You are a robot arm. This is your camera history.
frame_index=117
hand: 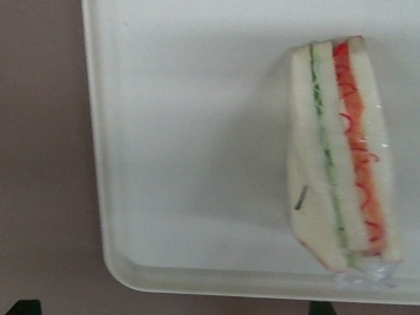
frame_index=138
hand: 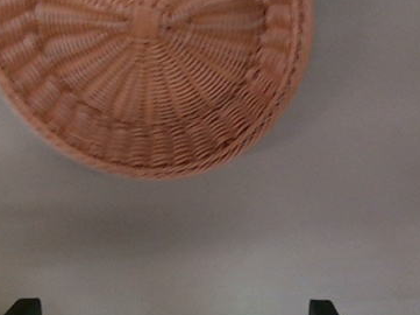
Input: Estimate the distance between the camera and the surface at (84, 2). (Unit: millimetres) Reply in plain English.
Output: The depth of the surface at (84, 2) is 423 millimetres.
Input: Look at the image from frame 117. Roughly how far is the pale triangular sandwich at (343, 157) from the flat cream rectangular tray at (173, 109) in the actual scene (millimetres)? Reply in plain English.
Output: The distance separating the pale triangular sandwich at (343, 157) and the flat cream rectangular tray at (173, 109) is roughly 131 millimetres.
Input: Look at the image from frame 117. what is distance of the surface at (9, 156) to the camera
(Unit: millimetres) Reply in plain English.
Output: By my estimate, the surface at (9, 156) is 352 millimetres from the camera.
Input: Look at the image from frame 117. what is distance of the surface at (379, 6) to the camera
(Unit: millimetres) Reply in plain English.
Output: The surface at (379, 6) is at a depth of 291 millimetres.
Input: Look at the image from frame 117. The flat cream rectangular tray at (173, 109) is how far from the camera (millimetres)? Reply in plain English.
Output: The range from the camera to the flat cream rectangular tray at (173, 109) is 328 millimetres.
